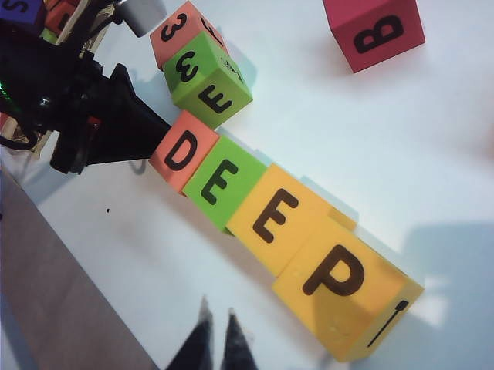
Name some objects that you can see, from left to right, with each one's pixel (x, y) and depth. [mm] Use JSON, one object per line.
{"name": "red letter block", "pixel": [57, 17], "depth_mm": 493}
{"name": "red letter block", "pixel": [187, 21], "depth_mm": 313}
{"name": "green letter block", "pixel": [202, 80], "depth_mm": 277}
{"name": "green letter block", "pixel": [228, 174], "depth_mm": 234}
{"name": "yellow letter block", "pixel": [279, 213], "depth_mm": 202}
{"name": "yellow letter block", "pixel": [346, 294], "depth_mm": 169}
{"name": "red letter block", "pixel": [368, 33], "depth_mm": 229}

